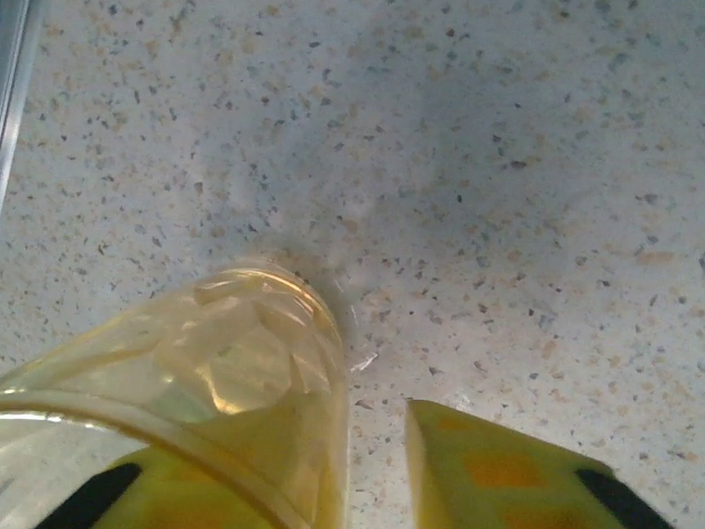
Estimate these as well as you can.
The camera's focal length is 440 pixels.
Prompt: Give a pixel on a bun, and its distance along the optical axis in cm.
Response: no bun in this image

Prompt: Distance of the pale tan cup located at (232, 376) from the lens (cm)?
Response: 12.4 centimetres

Prompt: Please identify which of the spot at (53, 280) and the spot at (668, 399) is nearest the camera.
Response: the spot at (668, 399)

Prompt: 5.5 centimetres: is the spot at (115, 148) farther than that from the camera?
Response: yes

